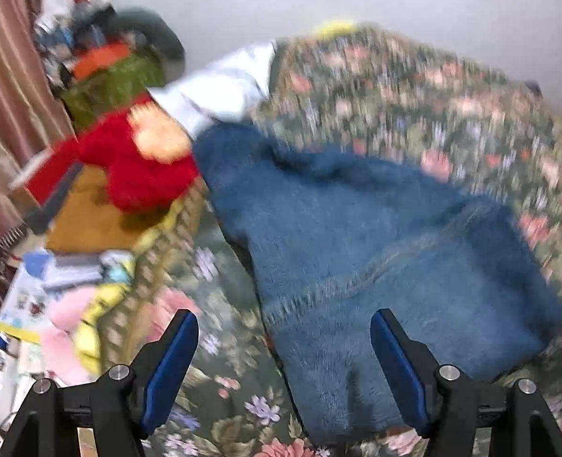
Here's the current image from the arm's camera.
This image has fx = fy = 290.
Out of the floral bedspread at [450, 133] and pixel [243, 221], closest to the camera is pixel [243, 221].
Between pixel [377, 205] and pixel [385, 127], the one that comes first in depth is pixel [377, 205].
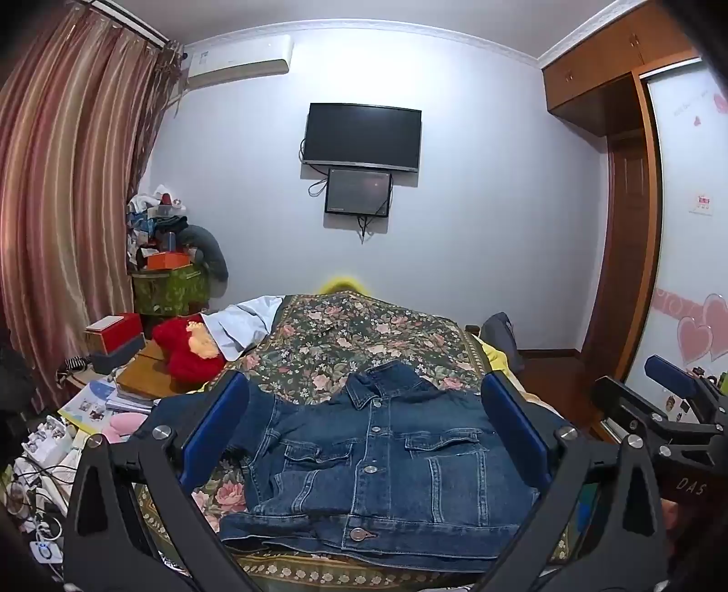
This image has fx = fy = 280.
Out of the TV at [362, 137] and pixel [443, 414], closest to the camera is pixel [443, 414].
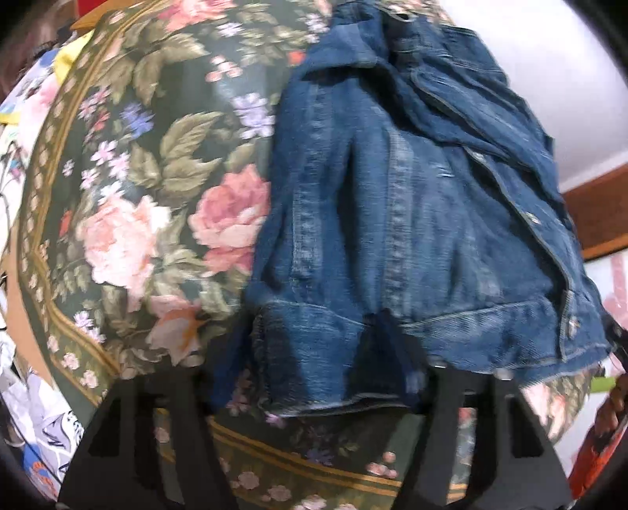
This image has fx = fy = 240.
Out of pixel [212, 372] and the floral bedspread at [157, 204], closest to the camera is pixel [212, 372].
